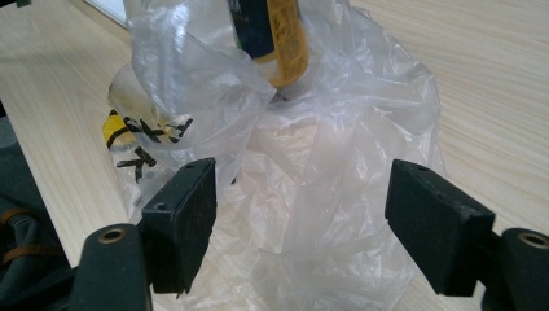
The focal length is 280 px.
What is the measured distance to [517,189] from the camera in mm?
186

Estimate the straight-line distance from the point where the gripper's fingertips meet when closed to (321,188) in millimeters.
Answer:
89

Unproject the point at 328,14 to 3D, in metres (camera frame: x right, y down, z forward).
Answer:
(0.048, -0.126, 0.251)

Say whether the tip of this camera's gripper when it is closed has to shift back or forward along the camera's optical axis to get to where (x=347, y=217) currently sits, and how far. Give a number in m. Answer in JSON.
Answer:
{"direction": "forward", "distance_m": 0.067}

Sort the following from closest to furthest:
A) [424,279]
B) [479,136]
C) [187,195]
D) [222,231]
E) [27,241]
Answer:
[187,195]
[424,279]
[222,231]
[479,136]
[27,241]

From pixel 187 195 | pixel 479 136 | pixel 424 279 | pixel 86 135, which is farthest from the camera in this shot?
pixel 86 135

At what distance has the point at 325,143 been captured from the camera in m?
0.22

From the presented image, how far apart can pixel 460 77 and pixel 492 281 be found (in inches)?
9.76

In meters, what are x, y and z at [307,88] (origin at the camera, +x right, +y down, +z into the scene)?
(0.029, -0.059, 0.249)

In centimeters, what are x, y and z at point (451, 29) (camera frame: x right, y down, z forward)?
(19.0, -13.6, 30.1)

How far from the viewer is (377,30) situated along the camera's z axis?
0.25m

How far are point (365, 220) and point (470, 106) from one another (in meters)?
0.15

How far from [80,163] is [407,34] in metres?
0.35

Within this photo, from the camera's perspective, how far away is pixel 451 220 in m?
0.07

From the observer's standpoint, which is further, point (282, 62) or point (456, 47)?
point (456, 47)

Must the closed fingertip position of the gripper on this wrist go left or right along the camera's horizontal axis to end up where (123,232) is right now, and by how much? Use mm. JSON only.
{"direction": "left", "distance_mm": 44}

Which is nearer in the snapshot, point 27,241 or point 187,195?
point 187,195

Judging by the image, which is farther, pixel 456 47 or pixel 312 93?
pixel 456 47

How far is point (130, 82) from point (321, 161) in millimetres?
177

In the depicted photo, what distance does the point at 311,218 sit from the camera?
18.5 centimetres

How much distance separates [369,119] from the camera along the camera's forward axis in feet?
0.71

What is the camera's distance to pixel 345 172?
0.652 feet

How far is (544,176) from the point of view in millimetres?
189

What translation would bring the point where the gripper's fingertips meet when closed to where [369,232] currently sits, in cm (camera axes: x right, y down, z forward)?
(4.8, 4.0, 5.6)

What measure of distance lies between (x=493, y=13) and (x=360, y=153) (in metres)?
0.26

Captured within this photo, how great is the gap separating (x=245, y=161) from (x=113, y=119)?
11.4cm

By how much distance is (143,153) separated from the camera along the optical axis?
8.08 inches
